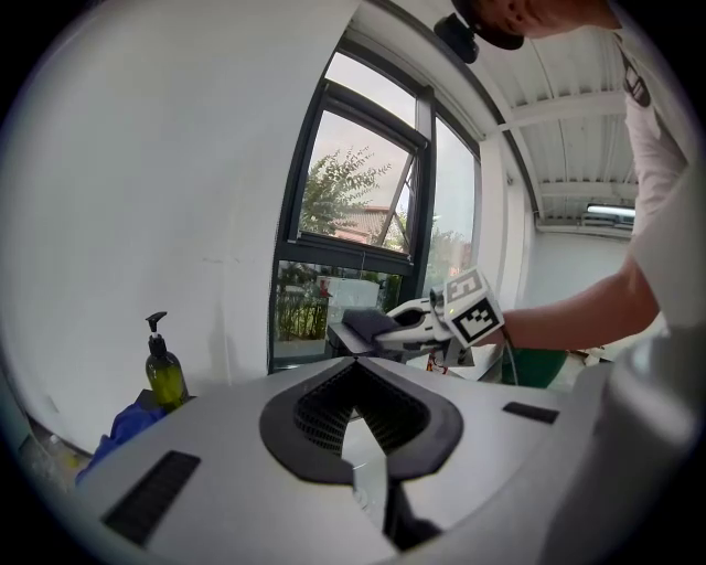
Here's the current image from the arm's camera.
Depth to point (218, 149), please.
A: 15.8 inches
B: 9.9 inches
B
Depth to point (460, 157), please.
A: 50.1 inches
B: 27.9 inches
A
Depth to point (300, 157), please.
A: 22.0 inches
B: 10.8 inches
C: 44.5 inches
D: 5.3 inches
A
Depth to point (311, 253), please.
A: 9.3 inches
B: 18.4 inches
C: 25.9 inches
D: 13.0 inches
C
